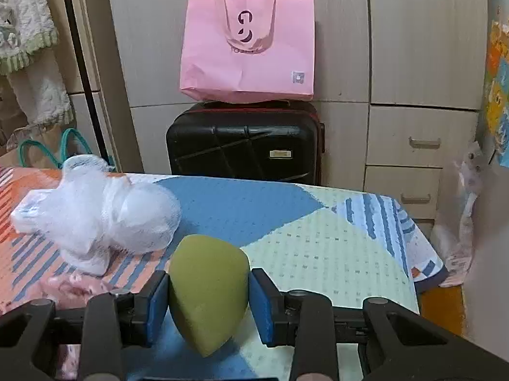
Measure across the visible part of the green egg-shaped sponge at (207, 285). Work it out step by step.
Physical size: about 5.0 cm
Edges: (203, 356), (211, 237)
Apparent size = sqrt((211 - 203)^2 + (356 - 237)^2) = 119 px
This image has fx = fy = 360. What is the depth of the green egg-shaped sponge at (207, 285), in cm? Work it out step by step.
Distance = focal length * physical size / apparent size = 360 * 5.0 / 119 = 15.1 cm
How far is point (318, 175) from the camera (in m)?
0.83
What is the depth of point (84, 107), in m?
1.27
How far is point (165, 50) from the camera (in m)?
0.94
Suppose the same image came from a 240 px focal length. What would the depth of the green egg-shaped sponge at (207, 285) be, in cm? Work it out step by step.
Distance = focal length * physical size / apparent size = 240 * 5.0 / 119 = 10.1 cm
